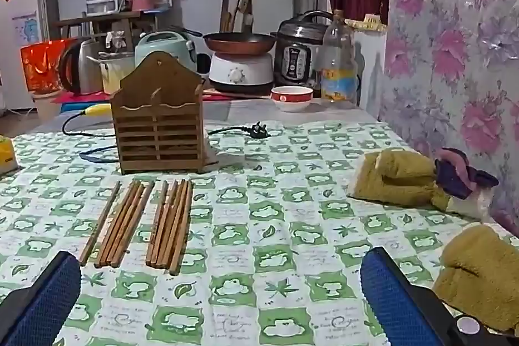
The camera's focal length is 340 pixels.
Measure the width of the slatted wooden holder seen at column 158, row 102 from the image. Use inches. 5.8in
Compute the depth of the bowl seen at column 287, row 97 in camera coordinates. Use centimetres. 92.0cm
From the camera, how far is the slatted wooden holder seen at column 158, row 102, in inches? 21.3in
